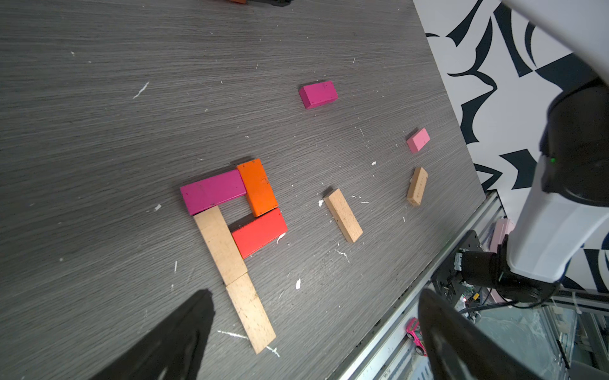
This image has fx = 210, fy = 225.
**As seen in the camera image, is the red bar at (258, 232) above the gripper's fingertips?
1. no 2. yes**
2

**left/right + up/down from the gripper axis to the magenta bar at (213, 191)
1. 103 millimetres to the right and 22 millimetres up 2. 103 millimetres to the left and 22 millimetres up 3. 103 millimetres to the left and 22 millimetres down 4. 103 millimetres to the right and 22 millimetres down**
3

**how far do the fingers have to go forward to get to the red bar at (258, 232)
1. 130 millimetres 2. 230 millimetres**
1

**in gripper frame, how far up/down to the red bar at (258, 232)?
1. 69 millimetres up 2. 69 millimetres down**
2

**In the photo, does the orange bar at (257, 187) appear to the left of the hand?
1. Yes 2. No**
1

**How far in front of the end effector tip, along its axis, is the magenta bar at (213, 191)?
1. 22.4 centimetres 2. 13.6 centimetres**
2

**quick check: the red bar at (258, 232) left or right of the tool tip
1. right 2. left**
2

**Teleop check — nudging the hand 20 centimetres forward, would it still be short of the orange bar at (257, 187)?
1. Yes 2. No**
2

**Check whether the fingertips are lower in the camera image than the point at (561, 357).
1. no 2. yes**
1

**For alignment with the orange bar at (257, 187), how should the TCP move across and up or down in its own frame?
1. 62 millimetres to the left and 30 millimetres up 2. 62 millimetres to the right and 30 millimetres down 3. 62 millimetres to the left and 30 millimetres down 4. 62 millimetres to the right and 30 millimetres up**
3

